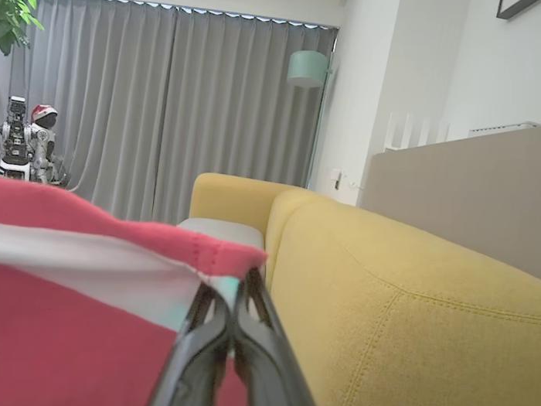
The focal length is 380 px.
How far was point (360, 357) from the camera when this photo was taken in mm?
403

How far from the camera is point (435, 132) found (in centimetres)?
171.4

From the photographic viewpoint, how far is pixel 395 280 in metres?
0.45

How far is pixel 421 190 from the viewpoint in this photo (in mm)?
1144

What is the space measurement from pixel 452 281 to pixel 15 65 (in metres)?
4.38

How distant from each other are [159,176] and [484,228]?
3278mm

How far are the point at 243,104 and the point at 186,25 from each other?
2.951 feet

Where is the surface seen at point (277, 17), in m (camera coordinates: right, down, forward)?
(0.063, -1.659, 3.502)

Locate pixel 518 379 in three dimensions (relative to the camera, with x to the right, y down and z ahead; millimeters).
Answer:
(220, 158, 363)

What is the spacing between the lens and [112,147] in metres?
3.66

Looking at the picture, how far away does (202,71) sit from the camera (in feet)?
11.87

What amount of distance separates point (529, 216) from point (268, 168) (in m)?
3.11

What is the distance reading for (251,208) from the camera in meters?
2.67

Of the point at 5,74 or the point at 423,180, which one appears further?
the point at 5,74

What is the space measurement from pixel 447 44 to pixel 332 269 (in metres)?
1.46

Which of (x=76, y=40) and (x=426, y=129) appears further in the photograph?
(x=76, y=40)

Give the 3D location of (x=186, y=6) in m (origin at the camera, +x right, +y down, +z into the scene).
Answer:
(-0.765, -1.796, 3.479)

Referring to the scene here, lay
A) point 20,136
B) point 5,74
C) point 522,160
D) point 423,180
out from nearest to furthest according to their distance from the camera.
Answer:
point 522,160, point 423,180, point 20,136, point 5,74

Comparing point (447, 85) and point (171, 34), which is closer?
point (447, 85)

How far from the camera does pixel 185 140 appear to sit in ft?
12.08

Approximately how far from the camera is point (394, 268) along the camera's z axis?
1.571ft

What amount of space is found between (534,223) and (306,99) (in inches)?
124.29

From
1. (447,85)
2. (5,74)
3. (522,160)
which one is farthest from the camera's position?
(5,74)
